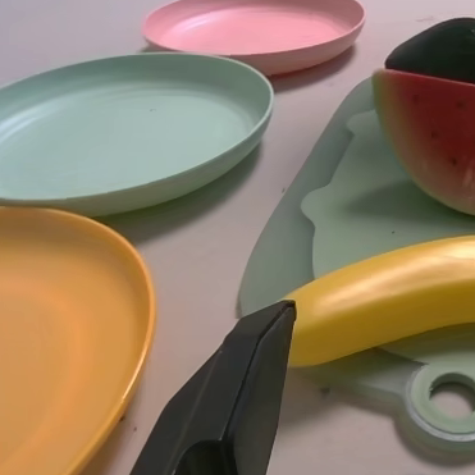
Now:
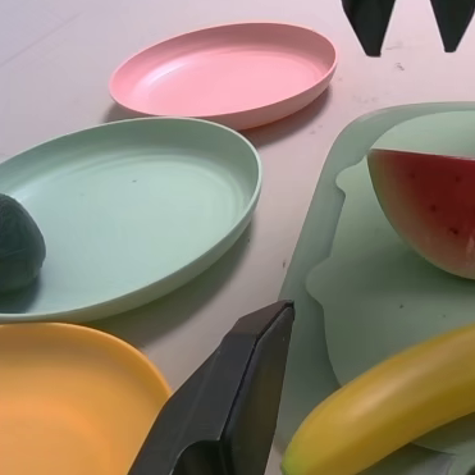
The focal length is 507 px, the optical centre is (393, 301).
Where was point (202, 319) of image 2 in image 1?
[196, 229]
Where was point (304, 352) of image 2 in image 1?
[289, 265]
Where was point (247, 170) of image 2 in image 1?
[260, 105]
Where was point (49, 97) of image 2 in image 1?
[84, 36]
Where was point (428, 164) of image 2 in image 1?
[432, 87]
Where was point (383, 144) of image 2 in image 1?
hidden
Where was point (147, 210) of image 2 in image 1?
[160, 133]
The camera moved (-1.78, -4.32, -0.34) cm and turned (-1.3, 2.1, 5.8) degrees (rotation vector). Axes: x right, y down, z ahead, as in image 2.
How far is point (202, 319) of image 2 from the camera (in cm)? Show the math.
In image 1: (196, 229)
Lens distortion: small
Without the rotation = (196, 229) rotated by (1.3, -2.1, -5.8) degrees = (167, 238)
Parallax in y = 238 - 319 = -81 px
Pixels from centre = 238 - 301 = -63 px
Depth = (focal length * move down - pixels from centre * move ahead) / parallax = (507 * (-4.32) - (-63) * (-0.34)) / (-81) = (-2190.24 - 21.42) / (-81) = -2211.66 / (-81) = 27.3 cm
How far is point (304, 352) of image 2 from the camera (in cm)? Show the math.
In image 1: (289, 265)
Lens distortion: small
Without the rotation = (289, 265) rotated by (1.3, -2.1, -5.8) degrees = (266, 265)
Parallax in y = 265 - 352 = -87 px
Pixels from centre = 265 - 301 = -36 px
Depth = (focal length * move down - pixels from centre * move ahead) / parallax = (507 * (-4.32) - (-36) * (-0.34)) / (-87) = (-2190.24 - 12.24) / (-87) = -2202.48 / (-87) = 25.3 cm
